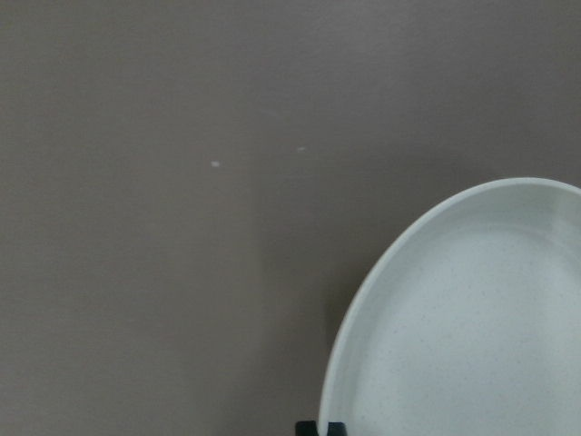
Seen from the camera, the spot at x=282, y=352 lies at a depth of 0.182 metres.
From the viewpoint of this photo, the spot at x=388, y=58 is 0.196 metres away.
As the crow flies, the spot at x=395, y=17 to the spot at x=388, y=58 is 0.020 metres.
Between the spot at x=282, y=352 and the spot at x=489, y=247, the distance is 0.104 metres.
